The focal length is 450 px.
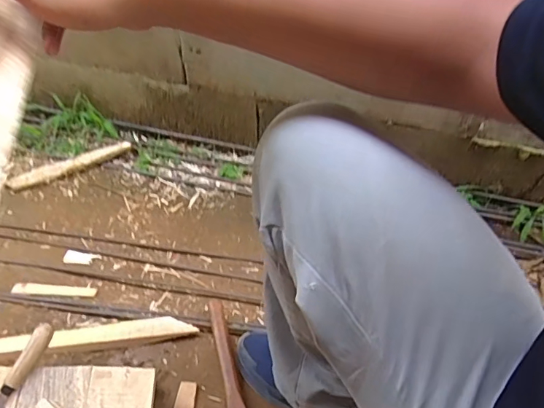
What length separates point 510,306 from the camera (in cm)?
38.2

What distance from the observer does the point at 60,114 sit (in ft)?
3.677

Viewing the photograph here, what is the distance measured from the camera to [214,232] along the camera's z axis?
37.61 inches

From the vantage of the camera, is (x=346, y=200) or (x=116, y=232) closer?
(x=346, y=200)

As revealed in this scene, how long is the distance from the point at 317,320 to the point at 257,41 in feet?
0.764

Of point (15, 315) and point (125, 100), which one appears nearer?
point (15, 315)

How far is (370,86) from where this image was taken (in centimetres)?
36.6

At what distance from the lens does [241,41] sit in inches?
13.76

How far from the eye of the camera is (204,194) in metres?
1.030

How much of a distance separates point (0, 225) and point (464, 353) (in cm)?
96.2

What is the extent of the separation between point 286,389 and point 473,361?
0.278m

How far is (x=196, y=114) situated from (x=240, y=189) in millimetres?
198

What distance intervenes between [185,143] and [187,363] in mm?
552

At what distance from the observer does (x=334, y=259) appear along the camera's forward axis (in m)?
0.366

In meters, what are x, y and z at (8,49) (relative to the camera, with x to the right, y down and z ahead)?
(-0.185, -0.107, 0.317)

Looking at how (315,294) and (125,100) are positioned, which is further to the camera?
(125,100)

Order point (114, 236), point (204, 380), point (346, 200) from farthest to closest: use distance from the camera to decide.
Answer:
point (114, 236) → point (204, 380) → point (346, 200)

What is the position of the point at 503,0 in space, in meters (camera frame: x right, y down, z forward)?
(0.158, -0.138, 0.320)

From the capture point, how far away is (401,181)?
1.205ft

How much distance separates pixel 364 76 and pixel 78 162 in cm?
88.4

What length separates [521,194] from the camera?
3.110 feet

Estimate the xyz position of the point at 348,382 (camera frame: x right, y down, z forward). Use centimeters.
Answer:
(7.4, 17.5, 42.5)

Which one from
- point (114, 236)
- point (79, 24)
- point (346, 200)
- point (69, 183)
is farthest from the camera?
point (69, 183)
